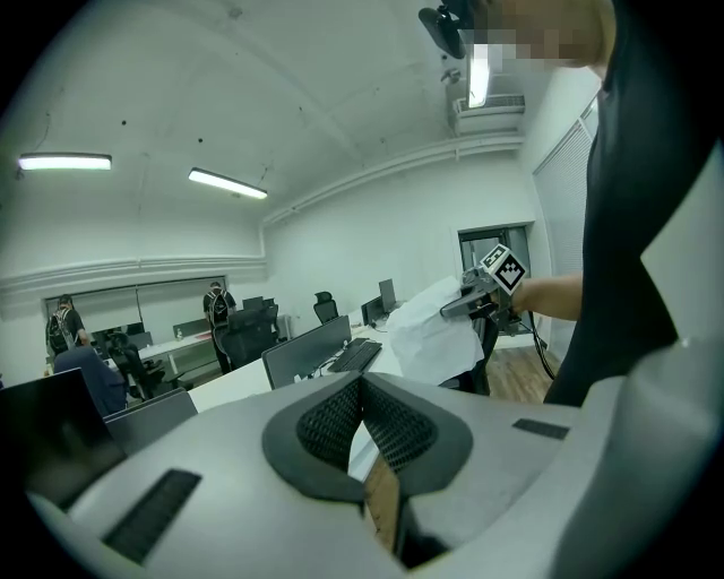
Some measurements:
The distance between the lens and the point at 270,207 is 3.637 m.
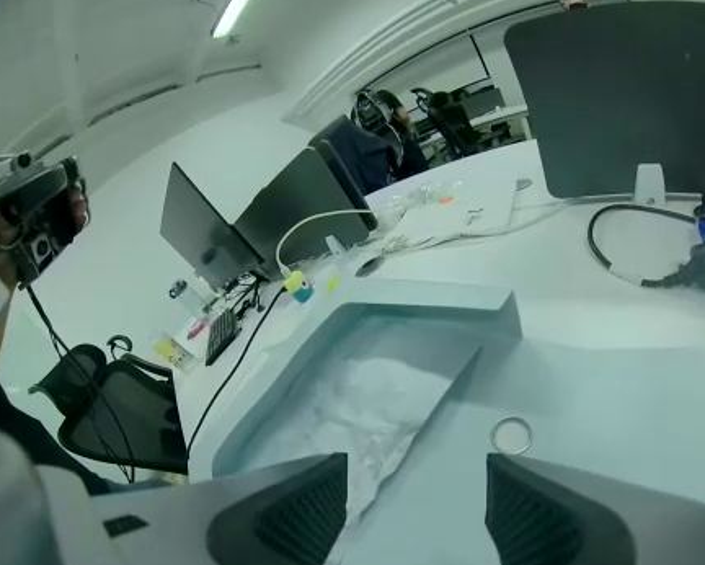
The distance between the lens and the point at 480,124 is 2.087 m.
